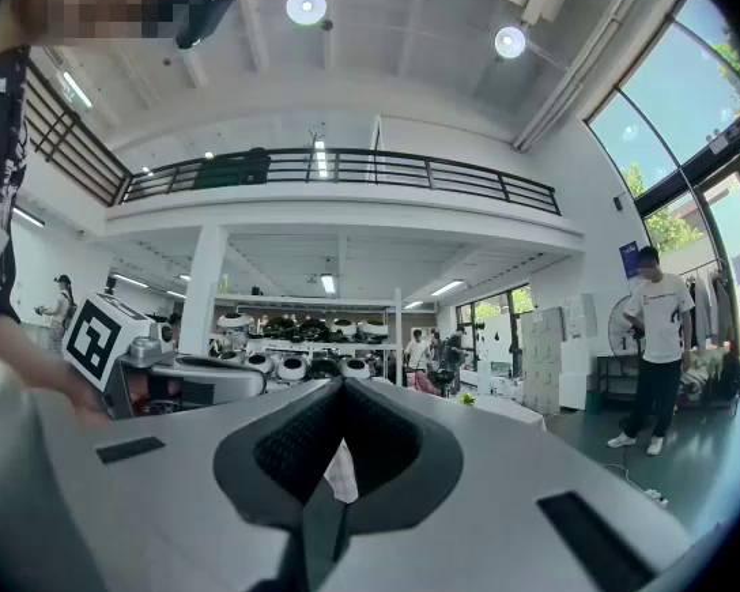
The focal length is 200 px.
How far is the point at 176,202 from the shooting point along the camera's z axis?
5.876 ft

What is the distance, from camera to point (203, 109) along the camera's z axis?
2.249 m

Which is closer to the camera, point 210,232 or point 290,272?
point 210,232

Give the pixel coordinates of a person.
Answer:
(654, 351)

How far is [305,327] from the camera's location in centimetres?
207.6

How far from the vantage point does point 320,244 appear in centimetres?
316.1

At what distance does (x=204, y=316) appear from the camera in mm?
1771

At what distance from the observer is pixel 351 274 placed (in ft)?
14.648

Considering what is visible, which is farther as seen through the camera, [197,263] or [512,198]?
[512,198]

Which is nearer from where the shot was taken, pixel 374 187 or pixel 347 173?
pixel 374 187

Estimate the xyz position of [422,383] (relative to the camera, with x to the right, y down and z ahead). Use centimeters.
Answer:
(103.8, 170.4, 390.3)

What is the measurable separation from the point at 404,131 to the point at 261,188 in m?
2.754

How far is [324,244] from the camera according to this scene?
316.6cm

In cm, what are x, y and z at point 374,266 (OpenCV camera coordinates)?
(10.0, -59.5, 407.1)

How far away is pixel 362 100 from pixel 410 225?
284.8 centimetres

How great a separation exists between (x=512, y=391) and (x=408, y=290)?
3476mm

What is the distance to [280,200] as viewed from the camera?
2039 mm

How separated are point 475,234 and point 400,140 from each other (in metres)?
2.115
